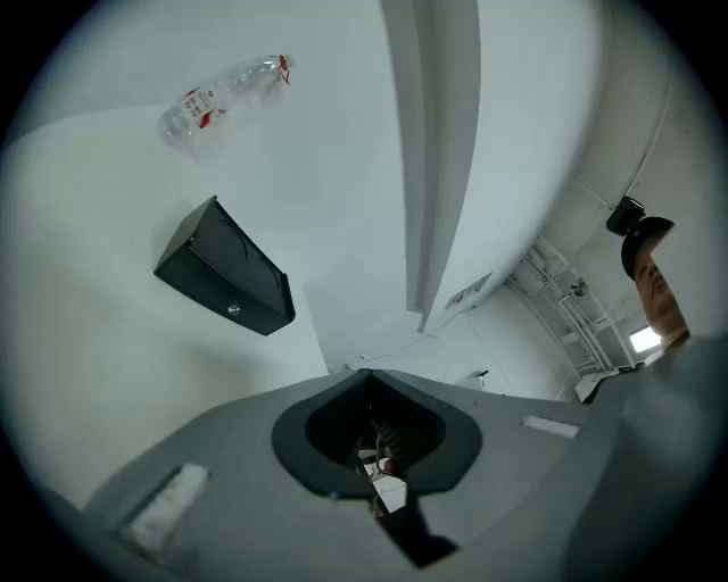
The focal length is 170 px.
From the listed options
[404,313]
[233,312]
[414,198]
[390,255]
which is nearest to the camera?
[233,312]

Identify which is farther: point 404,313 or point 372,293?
point 404,313

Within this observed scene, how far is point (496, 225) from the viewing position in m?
0.75

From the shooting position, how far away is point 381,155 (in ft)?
1.49

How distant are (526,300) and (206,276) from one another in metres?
3.06

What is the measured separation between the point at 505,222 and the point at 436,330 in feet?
4.94

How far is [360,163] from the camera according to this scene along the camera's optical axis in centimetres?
45.2

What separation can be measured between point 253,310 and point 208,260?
0.386ft

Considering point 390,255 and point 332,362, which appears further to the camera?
point 332,362

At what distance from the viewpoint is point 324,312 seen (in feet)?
3.34

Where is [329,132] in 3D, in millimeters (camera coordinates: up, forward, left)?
(408, 353, 95)

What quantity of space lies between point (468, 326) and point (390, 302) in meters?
1.34

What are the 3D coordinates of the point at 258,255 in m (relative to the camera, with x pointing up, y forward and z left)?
(0.068, 0.318, 0.220)

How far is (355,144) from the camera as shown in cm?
40.4

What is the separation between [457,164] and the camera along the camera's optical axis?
44.8 centimetres

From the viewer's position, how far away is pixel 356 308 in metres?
1.15

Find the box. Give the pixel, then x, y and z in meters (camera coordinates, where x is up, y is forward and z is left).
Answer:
(224, 282), at (0.008, 0.194, 0.191)

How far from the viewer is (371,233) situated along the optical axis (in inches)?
27.44
